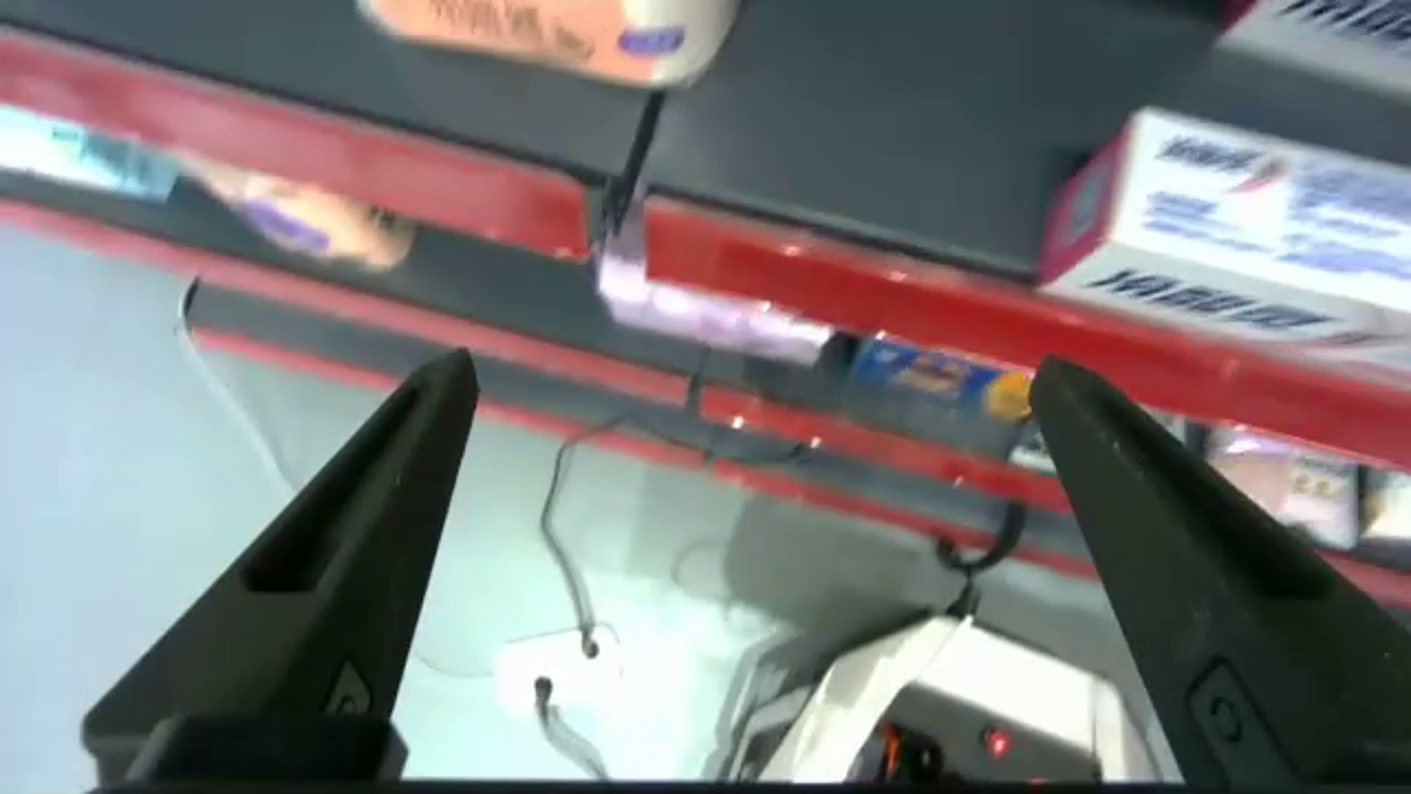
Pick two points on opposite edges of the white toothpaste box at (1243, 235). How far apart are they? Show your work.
Actual span ≈ 6.4 cm
Edge pixels: (1221, 332), (1267, 135)
Apparent span = √((1267 − 1221)² + (332 − 135)²) = 202 px
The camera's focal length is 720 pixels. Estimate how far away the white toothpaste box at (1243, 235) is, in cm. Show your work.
Distance = focal length × actual span ÷ apparent span = 720 × 6.4 ÷ 202 = 22.8 cm
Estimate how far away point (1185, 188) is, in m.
0.223
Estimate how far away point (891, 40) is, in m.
0.297
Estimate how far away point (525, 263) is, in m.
0.705
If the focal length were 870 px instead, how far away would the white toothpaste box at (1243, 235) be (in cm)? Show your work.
Distance = focal length × actual span ÷ apparent span = 870 × 6.4 ÷ 202 = 27.6 cm
